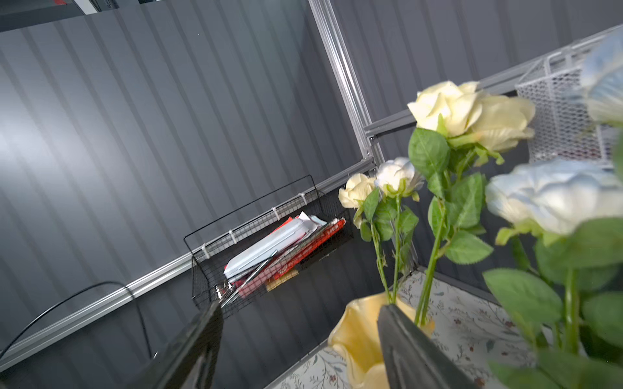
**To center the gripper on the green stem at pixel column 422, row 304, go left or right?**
right

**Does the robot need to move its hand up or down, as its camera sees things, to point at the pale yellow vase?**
down

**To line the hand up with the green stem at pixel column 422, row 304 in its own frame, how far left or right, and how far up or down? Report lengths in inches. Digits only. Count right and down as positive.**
[6.3, 6.8]

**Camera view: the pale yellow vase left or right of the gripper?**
right

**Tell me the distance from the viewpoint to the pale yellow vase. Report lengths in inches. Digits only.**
13.6

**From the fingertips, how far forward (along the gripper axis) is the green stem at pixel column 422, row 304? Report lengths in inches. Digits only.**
5.4

